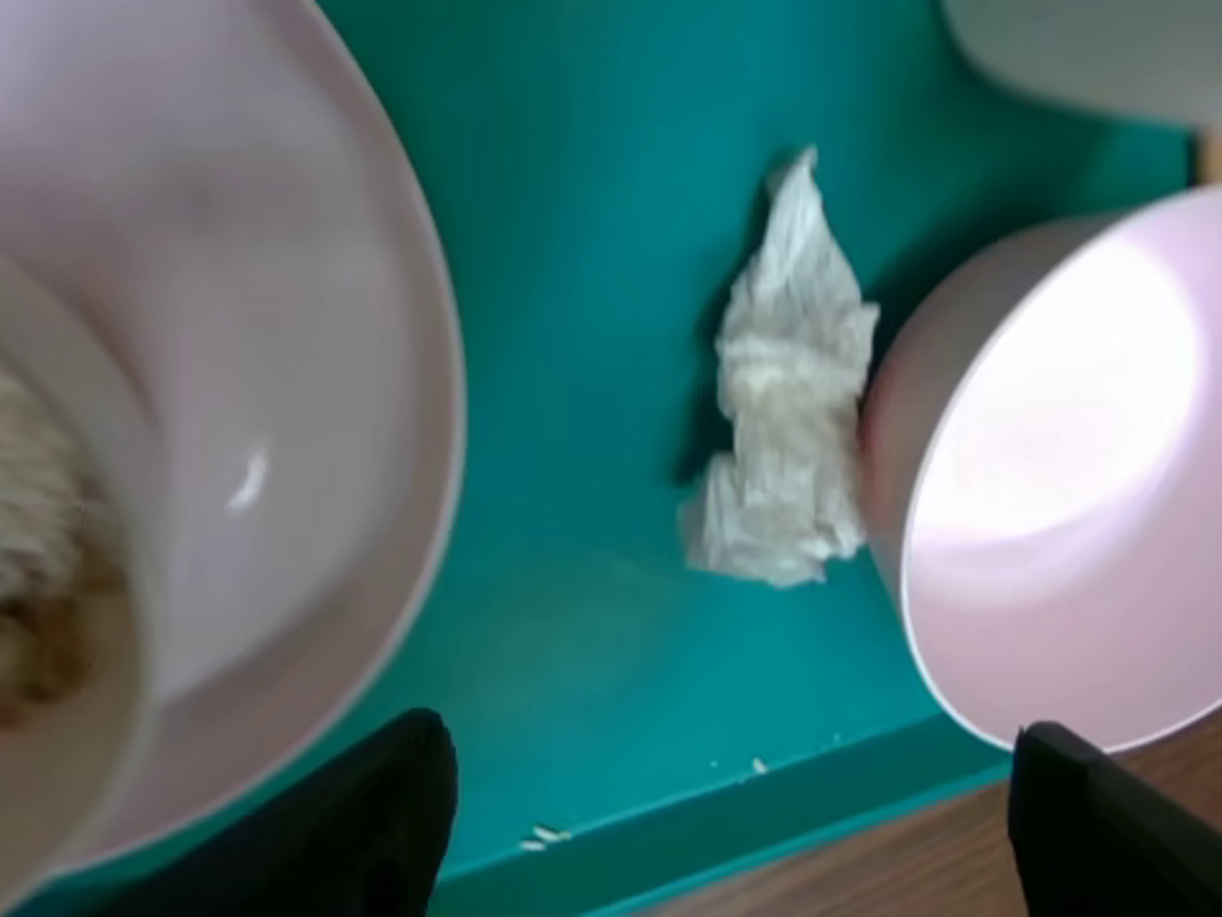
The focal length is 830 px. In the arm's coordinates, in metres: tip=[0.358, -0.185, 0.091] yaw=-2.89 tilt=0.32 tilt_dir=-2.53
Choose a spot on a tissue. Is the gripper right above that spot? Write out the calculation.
Tissue: pixel (770, 513)
Spot straight below the gripper: (606, 480)
Gap right in the picture ~ 0.029 m
Gap up in the picture ~ -0.001 m
Picture right, in the arm's axes = (cos(yaw), sin(yaw)) = (cos(-2.89), sin(-2.89)) = (-0.969, -0.249)
Picture up, in the arm's axes = (-sin(yaw), cos(yaw)) = (0.249, -0.969)
Move = gap right * picture right + gap up * picture up = 0.029 * (-0.969, -0.249) + (-0.001) * (0.249, -0.969) = (-0.028, -0.006) m
New position = tip + move = (0.358, -0.185) + (-0.028, -0.006) = (0.330, -0.191) m
Distance to move = sqrt((-0.028)**2 + (-0.006)**2) = 0.029 m
Lined up (within 0.02 m)? 0.029 >= 0.02, so no
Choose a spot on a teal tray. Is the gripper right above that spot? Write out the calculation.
Teal tray: pixel (622, 673)
Spot straight below the gripper: (606, 480)
Gap right in the picture ~ 0.003 m
Gap up in the picture ~ -0.050 m
Picture right, in the arm's axes = (cos(yaw), sin(yaw)) = (cos(-2.89), sin(-2.89)) = (-0.969, -0.249)
Picture up, in the arm's axes = (-sin(yaw), cos(yaw)) = (0.249, -0.969)
Move = gap right * picture right + gap up * picture up = 0.003 * (-0.969, -0.249) + (-0.050) * (0.249, -0.969) = (-0.015, 0.048) m
New position = tip + move = (0.358, -0.185) + (-0.015, 0.048) = (0.343, -0.137) m
Distance to move = sqrt((-0.015)**2 + 0.048**2) = 0.050 m
Lined up (within 0.02 m)? 0.050 >= 0.02, so no
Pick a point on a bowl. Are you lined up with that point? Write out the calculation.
Bowl: pixel (1144, 403)
Spot straight below the gripper: (606, 480)
Gap right in the picture ~ 0.130 m
Gap up in the picture ~ 0.010 m
Picture right, in the arm's axes = (cos(yaw), sin(yaw)) = (cos(-2.89), sin(-2.89)) = (-0.969, -0.249)
Picture up, in the arm's axes = (-sin(yaw), cos(yaw)) = (0.249, -0.969)
Move = gap right * picture right + gap up * picture up = 0.130 * (-0.969, -0.249) + 0.010 * (0.249, -0.969) = (-0.123, -0.042) m
New position = tip + move = (0.358, -0.185) + (-0.123, -0.042) = (0.235, -0.227) m
Distance to move = sqrt((-0.123)**2 + (-0.042)**2) = 0.130 m
Lined up (within 0.02 m)? 0.130 >= 0.02, so no
